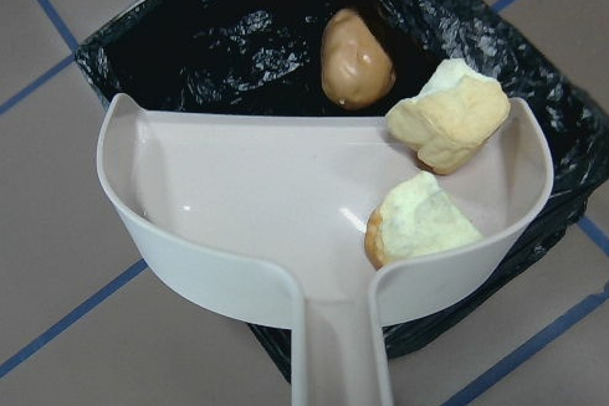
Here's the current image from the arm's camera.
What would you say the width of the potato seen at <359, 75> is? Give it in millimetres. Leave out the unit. 51
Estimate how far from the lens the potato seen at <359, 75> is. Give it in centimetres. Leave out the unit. 43.8
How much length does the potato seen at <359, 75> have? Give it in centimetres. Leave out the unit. 7.2
